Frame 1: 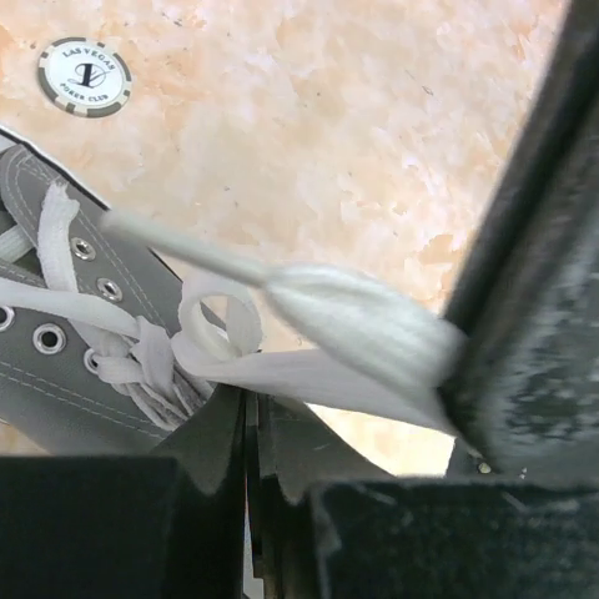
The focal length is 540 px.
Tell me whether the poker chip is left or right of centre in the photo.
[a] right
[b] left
[b] left

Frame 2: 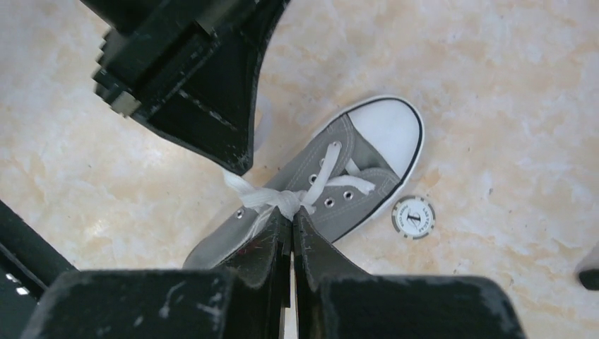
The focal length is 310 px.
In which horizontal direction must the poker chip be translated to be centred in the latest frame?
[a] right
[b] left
[b] left

